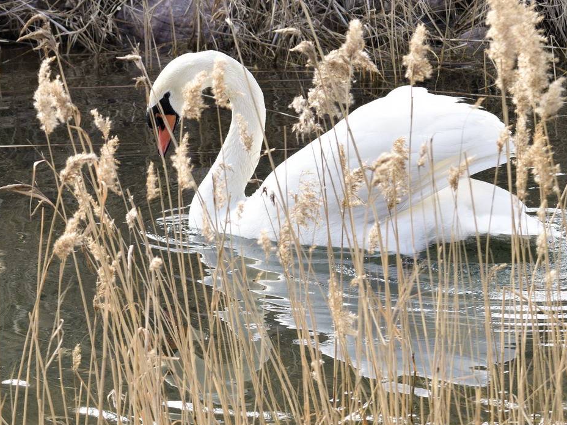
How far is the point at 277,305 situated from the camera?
8135 mm

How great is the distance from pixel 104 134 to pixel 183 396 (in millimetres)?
656

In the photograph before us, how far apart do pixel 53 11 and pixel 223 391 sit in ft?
43.9

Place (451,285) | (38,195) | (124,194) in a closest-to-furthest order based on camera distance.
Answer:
1. (38,195)
2. (451,285)
3. (124,194)

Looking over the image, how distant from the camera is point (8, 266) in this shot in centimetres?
891

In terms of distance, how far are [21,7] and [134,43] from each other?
151cm

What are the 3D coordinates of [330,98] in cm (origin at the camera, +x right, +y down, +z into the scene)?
(11, -27, 477)

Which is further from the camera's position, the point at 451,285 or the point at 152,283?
the point at 451,285

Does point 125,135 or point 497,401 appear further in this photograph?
point 125,135

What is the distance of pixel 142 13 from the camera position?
1936cm

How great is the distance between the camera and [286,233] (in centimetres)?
503

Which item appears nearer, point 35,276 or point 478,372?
point 478,372

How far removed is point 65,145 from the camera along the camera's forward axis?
504 inches

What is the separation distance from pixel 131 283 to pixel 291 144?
7.96 metres

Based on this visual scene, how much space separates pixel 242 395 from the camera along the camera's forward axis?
478 cm

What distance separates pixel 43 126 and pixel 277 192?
4007mm

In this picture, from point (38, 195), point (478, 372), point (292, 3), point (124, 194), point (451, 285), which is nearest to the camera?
point (38, 195)

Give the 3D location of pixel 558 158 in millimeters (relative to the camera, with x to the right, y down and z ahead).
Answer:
(1551, -305, 11349)

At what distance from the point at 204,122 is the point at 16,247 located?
5.29 meters

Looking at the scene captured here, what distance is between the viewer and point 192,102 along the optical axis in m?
4.48

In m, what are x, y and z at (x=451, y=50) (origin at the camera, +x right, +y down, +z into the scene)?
(1.51, -1.46, 18.09)

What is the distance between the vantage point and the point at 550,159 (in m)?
4.41

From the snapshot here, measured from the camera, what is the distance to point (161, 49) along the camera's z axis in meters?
19.8
